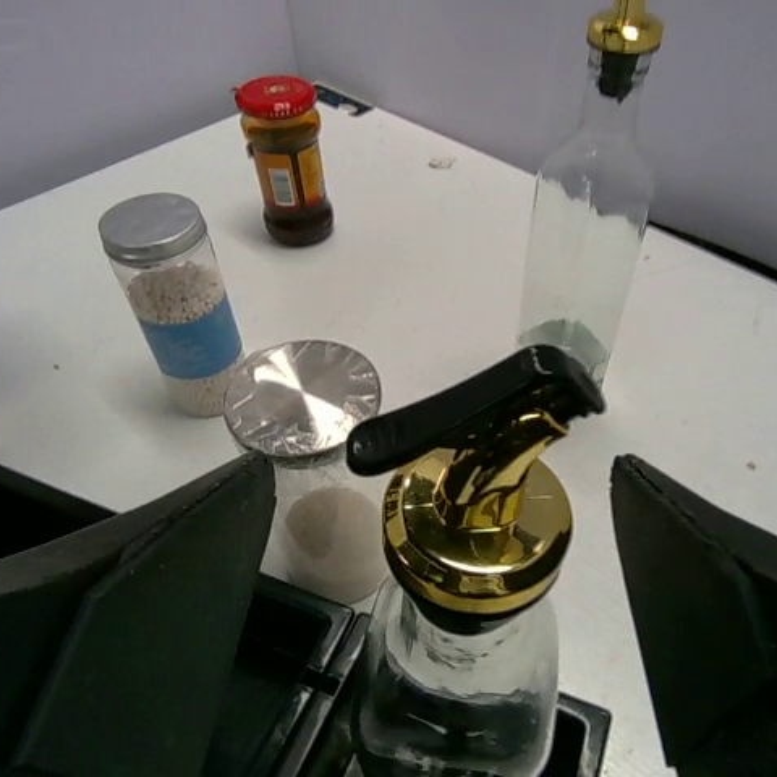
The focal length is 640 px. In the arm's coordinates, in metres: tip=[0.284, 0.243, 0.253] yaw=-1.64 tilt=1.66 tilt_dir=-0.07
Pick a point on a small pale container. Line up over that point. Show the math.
Small pale container: pixel (156, 242)
Going straight down, the gripper lands at: (442, 756)
Error right in the image ≈ -0.170 m
Error up in the image ≈ 0.219 m
Image right, in the arm's axes = (cos(yaw), sin(yaw)) = (cos(-1.64), sin(-1.64)) = (-0.069, -0.998)
Image up, in the arm's axes = (-sin(yaw), cos(yaw)) = (0.998, -0.069)
Move = error right × image right + error up × image up = -0.170 × (-0.069, -0.998) + 0.219 × (0.998, -0.069) = (0.230, 0.155) m
New position = tip + move = (0.284, 0.243) + (0.230, 0.155) = (0.514, 0.398) m
Length of the move = √(0.230² + 0.155²) = 0.277 m
Already lined up (within 0.02 m)? 0.277 ≥ 0.02, so no
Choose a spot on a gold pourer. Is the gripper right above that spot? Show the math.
Gold pourer: pixel (624, 28)
Going straight down, the gripper lands at: (442, 756)
Error right in the image ≈ 0.074 m
Error up in the image ≈ 0.229 m
Image right, in the arm's axes = (cos(yaw), sin(yaw)) = (cos(-1.64), sin(-1.64)) = (-0.069, -0.998)
Image up, in the arm's axes = (-sin(yaw), cos(yaw)) = (0.998, -0.069)
Move = error right × image right + error up × image up = 0.074 × (-0.069, -0.998) + 0.229 × (0.998, -0.069) = (0.223, -0.090) m
New position = tip + move = (0.284, 0.243) + (0.223, -0.090) = (0.507, 0.153) m
Length of the move = √(0.223² + (-0.090)²) = 0.240 m
Lined up (within 0.02 m)? 0.240 ≥ 0.02, so no
